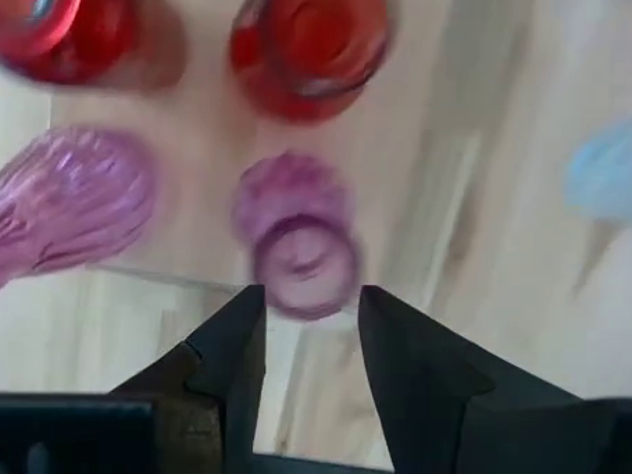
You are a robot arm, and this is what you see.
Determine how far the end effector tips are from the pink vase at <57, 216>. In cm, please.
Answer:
11.3 cm
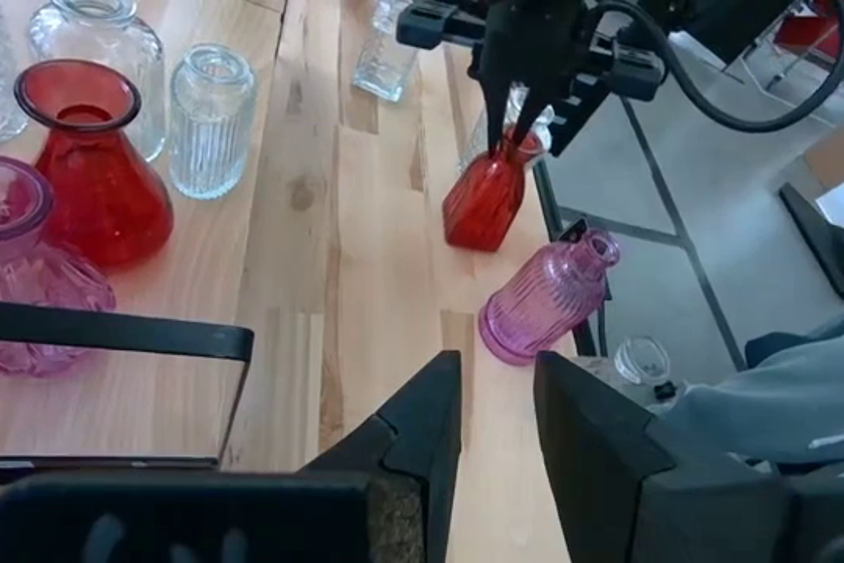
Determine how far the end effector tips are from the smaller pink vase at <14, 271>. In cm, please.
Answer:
19.4 cm
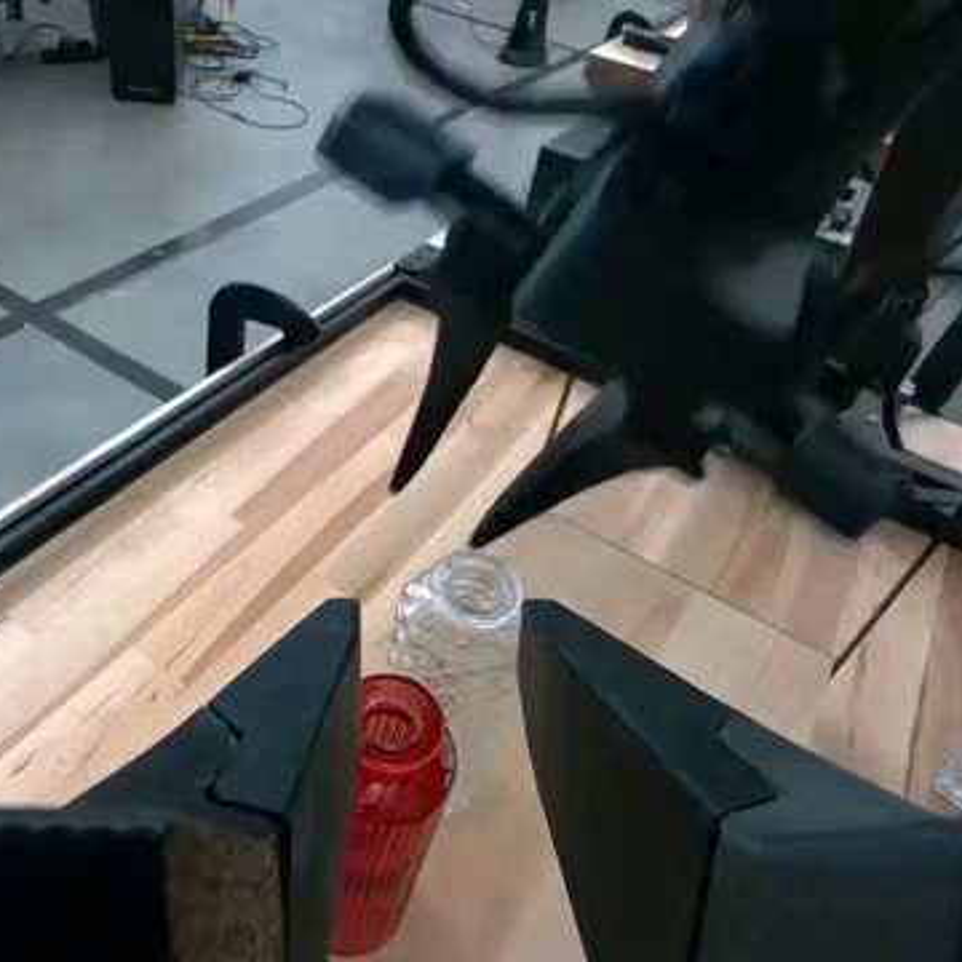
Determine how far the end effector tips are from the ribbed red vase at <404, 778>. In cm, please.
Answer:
17.7 cm
